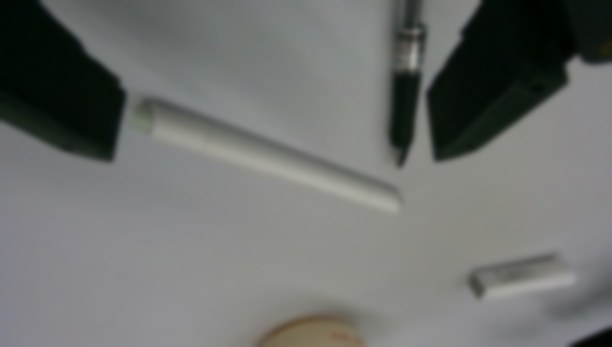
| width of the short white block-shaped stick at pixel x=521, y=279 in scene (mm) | 25 |
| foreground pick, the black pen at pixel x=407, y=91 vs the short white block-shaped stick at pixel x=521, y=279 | black pen |
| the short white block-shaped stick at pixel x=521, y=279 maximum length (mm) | 91 |
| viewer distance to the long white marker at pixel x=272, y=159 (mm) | 148 |
